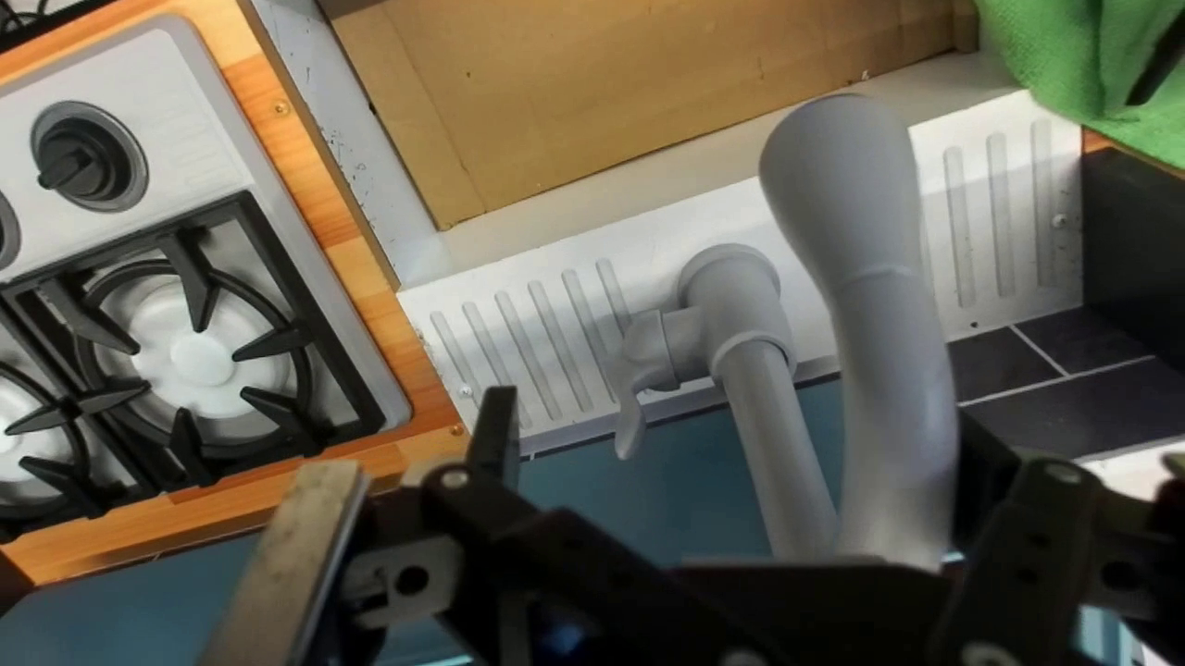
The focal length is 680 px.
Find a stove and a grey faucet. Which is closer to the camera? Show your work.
Stove: at (195, 351), depth ≈ 33.0 cm
Grey faucet: at (768, 435), depth ≈ 23.0 cm
Compare the depths: 23.0 < 33.0
Closer to the camera: grey faucet
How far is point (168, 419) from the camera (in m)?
0.35
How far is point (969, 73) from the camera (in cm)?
32.8
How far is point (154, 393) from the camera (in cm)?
34.5
